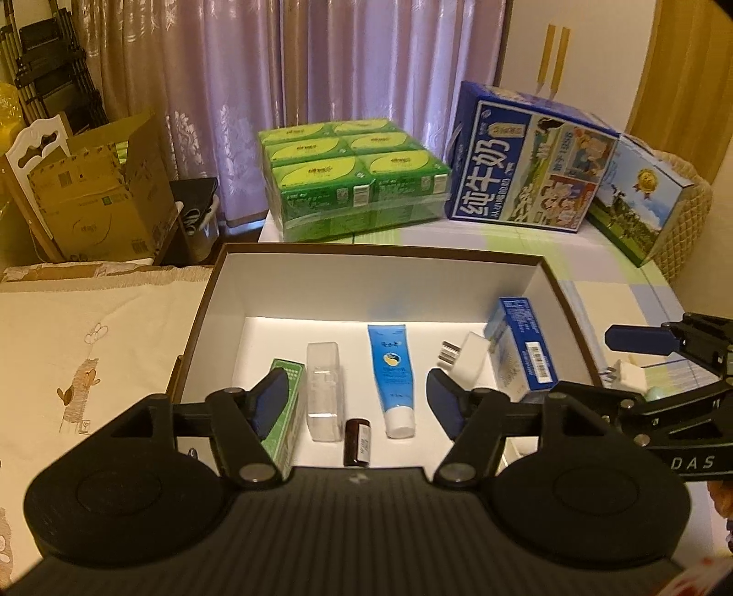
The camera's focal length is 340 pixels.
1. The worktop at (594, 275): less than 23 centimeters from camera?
no
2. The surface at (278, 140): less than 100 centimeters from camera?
yes
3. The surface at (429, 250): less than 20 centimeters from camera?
no
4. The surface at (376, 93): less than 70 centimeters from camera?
no
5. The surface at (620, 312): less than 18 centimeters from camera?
no
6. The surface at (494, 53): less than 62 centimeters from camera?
no
